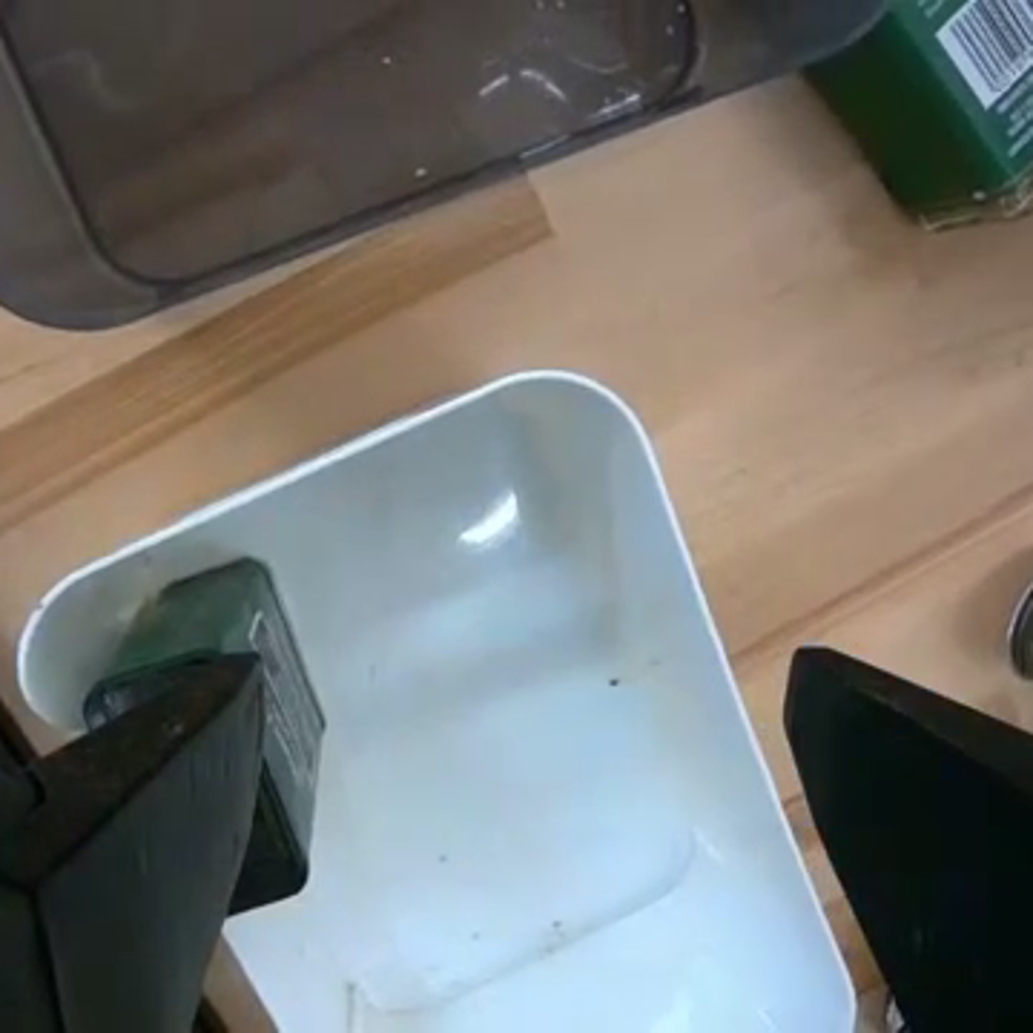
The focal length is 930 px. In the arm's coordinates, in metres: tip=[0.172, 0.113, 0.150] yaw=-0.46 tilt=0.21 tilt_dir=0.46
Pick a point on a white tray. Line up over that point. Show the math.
White tray: at (466, 601)
Spot straight below the gripper: (411, 489)
Offset right in the picture: about 0.016 m
Offset up in the picture: about -0.034 m
Picture right, in the arm's axes = (cos(yaw), sin(yaw)) = (cos(-0.46), sin(-0.46)) = (0.896, -0.444)
Picture up, in the arm's axes = (-sin(yaw), cos(yaw)) = (0.444, 0.896)
Move = offset right * picture right + offset up * picture up = 0.016 * (0.896, -0.444) + (-0.034) * (0.444, 0.896) = (-0.001, -0.038) m
Goal = tip + move = (0.172, 0.113) + (-0.001, -0.038) = (0.171, 0.075) m
Distance to move = sqrt((-0.001)^2 + (-0.038)^2) = 0.038 m
Lined up already (within 0.02 m)? 0.038 >= 0.02, so no
